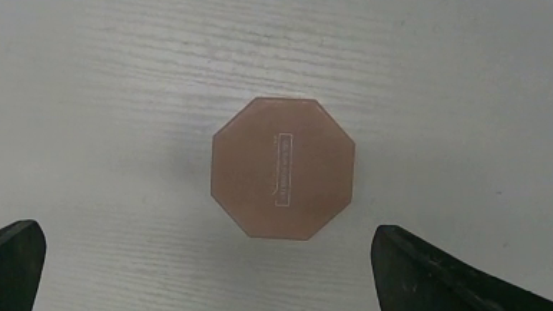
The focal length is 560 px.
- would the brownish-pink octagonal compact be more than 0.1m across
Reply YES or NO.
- NO
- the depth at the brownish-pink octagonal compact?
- Around 0.246m.
